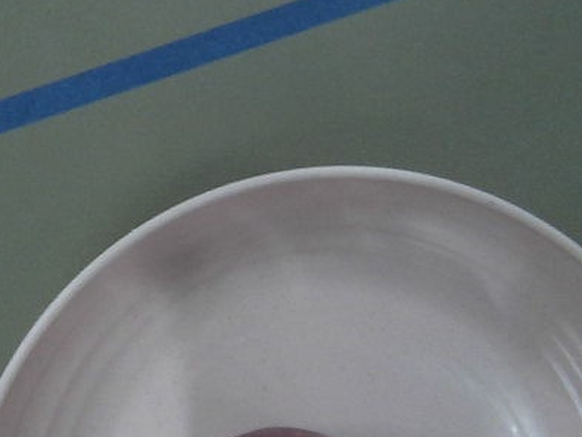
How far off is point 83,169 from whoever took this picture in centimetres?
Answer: 20.1 cm
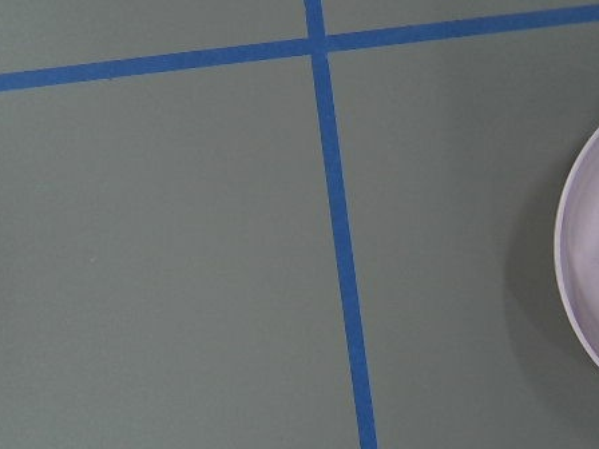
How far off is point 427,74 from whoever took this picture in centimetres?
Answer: 36.9 cm
